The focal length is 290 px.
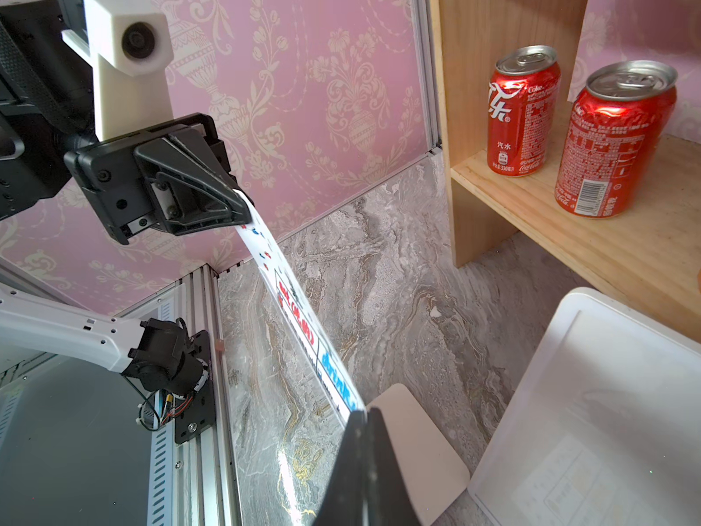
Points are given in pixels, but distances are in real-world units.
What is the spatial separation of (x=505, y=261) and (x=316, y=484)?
0.46m

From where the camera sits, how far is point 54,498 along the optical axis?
535 mm

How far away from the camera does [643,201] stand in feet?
0.91

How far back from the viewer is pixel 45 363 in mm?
764

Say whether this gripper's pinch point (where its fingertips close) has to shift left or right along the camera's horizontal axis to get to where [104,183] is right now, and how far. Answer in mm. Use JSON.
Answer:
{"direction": "left", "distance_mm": 161}

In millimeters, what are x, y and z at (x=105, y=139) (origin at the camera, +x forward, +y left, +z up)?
(198, 159, 75)

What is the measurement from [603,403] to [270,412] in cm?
45.9

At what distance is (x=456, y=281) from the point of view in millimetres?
539

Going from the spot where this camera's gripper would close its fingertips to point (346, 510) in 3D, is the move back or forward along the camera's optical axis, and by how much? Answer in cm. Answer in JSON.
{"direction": "back", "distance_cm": 3.6}

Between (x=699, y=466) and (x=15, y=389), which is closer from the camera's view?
(x=699, y=466)

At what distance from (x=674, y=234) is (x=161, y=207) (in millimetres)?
424

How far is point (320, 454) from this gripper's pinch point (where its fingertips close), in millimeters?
408

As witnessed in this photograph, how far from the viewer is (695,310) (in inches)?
8.33

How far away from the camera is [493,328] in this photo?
0.47 metres

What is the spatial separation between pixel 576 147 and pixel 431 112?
625mm

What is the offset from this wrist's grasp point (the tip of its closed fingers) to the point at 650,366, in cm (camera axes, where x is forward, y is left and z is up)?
(6.0, -16.0, -0.4)

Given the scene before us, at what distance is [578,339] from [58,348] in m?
0.59

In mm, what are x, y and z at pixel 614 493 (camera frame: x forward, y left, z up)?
(200, -183, -149)

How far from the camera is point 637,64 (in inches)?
8.72

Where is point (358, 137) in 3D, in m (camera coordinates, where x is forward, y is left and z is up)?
(0.771, -0.022, 0.308)

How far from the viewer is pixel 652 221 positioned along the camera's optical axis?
26.2 centimetres

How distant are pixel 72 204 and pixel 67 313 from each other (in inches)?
12.13

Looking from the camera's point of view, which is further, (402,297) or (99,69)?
(402,297)

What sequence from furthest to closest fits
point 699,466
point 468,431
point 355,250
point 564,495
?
1. point 355,250
2. point 468,431
3. point 564,495
4. point 699,466

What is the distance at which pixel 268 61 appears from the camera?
23.79 inches

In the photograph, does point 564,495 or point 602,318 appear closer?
point 602,318

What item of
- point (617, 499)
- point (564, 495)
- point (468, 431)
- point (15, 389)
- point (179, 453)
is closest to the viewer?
point (617, 499)
